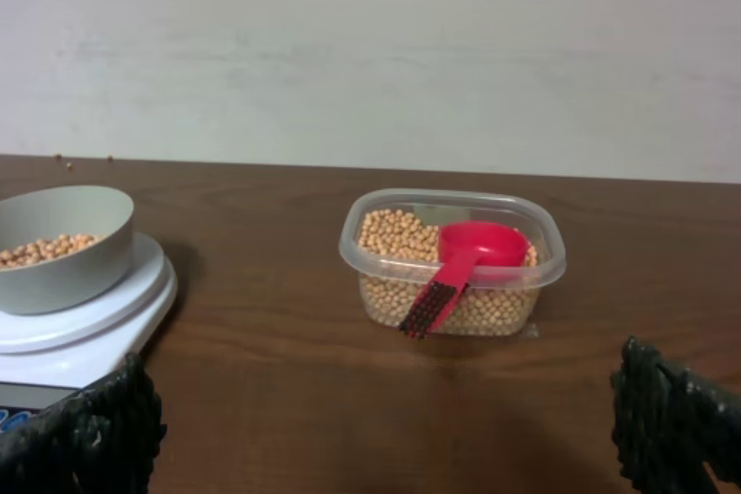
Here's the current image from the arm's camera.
Current distance from fingertips to the scale at (7, 360)? Answer in a sentence. Answer: The gap is 31.1 cm.
does the gripper need to shift right to line up with the red scoop at (493, 251)
Answer yes or no. Answer: Yes.
you're the gripper. is the bowl at (43, 287) less than 39 cm from your fingertips? Answer yes or no. Answer: Yes.
